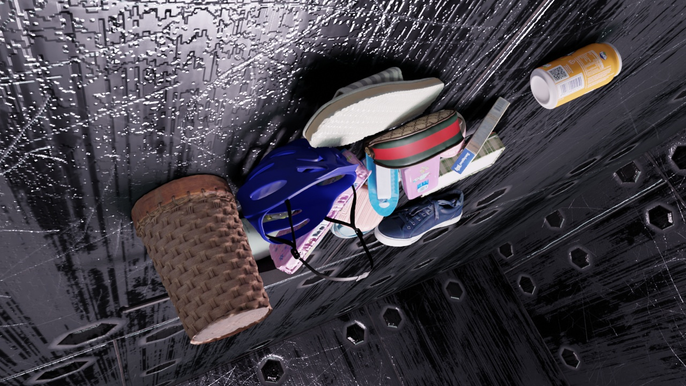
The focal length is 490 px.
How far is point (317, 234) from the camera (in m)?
0.81
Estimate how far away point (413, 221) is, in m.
1.28
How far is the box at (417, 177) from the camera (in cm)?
96.1
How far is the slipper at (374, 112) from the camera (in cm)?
69.6
